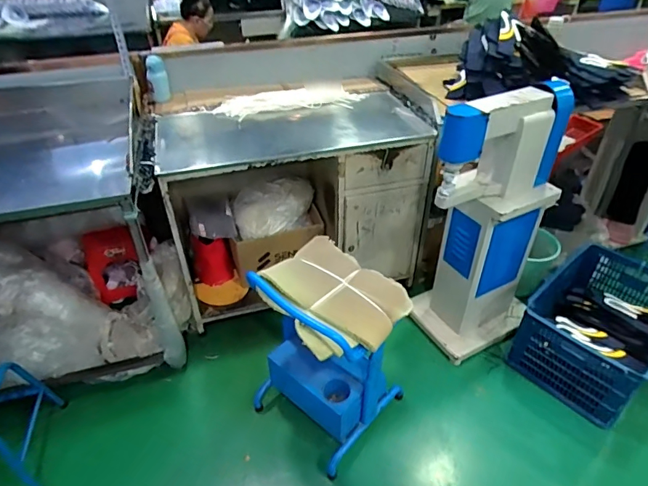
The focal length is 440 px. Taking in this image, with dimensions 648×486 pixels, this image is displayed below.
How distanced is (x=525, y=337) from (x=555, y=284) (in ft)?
0.956

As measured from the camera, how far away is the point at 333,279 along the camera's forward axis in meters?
1.317

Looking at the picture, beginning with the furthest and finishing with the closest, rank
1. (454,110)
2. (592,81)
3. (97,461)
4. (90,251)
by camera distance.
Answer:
(90,251) > (592,81) > (97,461) > (454,110)

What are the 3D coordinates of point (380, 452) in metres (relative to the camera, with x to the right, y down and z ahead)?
(0.183, 0.672, 1.407)

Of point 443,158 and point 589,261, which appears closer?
point 443,158

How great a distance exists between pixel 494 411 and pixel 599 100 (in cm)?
125.2

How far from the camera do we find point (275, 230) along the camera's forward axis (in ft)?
6.128

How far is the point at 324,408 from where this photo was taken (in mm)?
1337

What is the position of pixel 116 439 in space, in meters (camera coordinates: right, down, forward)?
(-0.718, 0.678, 1.513)

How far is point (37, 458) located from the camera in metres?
1.417

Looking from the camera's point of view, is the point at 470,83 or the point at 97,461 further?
the point at 470,83

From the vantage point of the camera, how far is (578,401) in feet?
4.922

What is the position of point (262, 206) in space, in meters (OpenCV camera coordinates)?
(-0.253, -0.149, 1.807)

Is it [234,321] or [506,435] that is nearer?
[506,435]

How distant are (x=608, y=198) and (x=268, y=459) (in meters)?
1.909

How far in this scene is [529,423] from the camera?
148.5 centimetres

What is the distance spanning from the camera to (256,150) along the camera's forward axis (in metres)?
1.650

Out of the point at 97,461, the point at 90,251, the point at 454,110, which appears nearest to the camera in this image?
the point at 454,110

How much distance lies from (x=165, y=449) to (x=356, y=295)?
0.914m

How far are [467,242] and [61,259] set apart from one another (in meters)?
1.827

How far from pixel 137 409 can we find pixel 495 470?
126.2 centimetres

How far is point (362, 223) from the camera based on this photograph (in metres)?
1.705

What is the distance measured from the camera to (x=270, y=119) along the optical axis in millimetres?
1883
